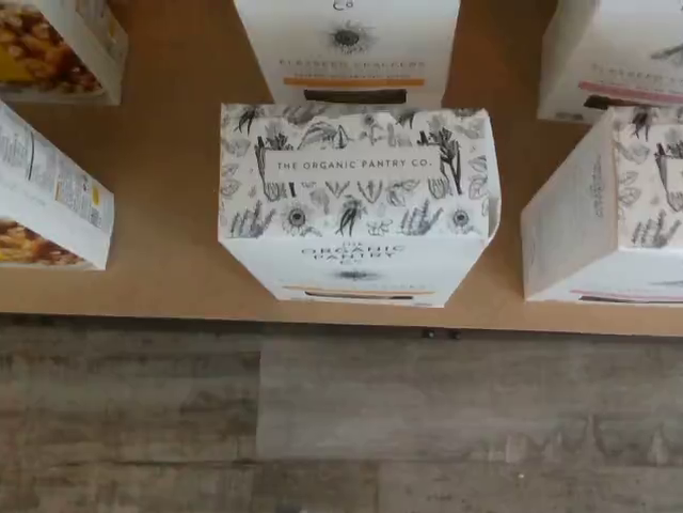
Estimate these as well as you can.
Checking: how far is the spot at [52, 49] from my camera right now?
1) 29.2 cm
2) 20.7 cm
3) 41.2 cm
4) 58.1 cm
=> 3
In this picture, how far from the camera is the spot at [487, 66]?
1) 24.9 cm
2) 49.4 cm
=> 2
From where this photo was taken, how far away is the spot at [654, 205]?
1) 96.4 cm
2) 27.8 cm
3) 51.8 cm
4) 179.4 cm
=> 2
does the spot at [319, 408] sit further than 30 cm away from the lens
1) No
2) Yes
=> 2
